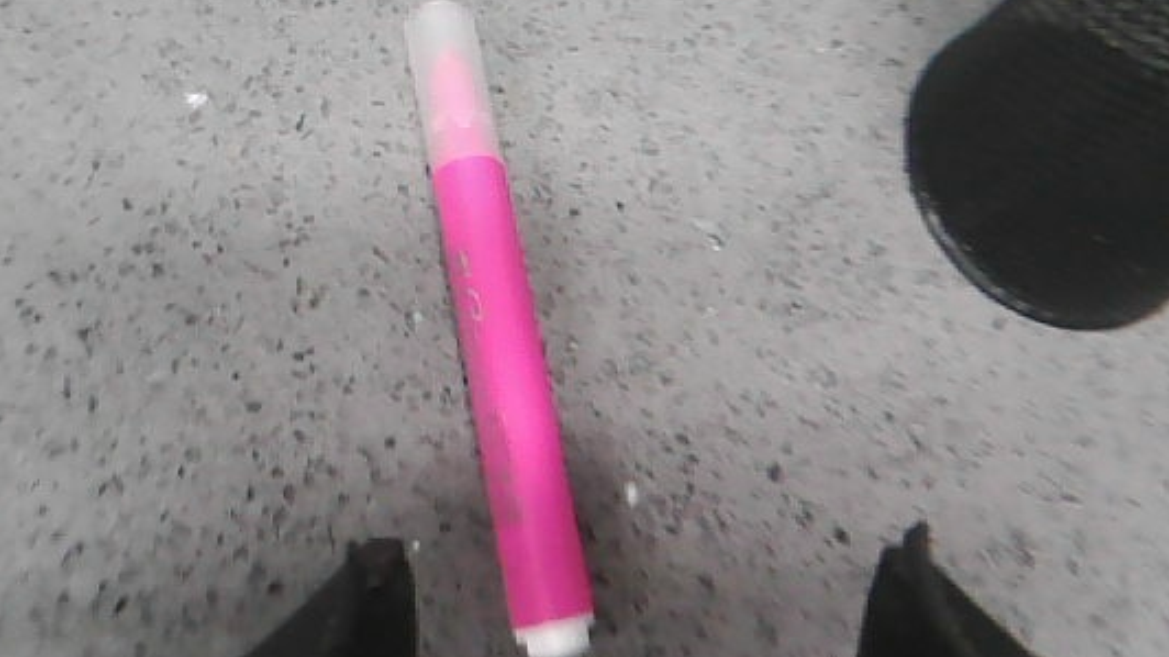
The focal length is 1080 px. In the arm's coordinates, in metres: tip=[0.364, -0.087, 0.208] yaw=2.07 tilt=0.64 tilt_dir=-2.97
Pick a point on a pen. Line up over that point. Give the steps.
Pen: at (495, 306)
Spot straight below the gripper: (520, 600)
Gap right in the picture ≈ -0.007 m
Gap up in the picture ≈ 0.055 m
Picture right, in the arm's axes = (cos(yaw), sin(yaw)) = (cos(2.07), sin(2.07)) = (-0.479, 0.878)
Picture up, in the arm's axes = (-sin(yaw), cos(yaw)) = (-0.878, -0.479)
Move = gap right * picture right + gap up * picture up = -0.007 * (-0.479, 0.878) + 0.055 * (-0.878, -0.479) = (-0.045, -0.032) m
Goal = tip + move = (0.364, -0.087) + (-0.045, -0.032) = (0.319, -0.119) m
Distance to move = sqrt((-0.045)^2 + (-0.032)^2) = 0.055 m
Lined up before the move (within 0.02 m)? 0.055 >= 0.02, so no
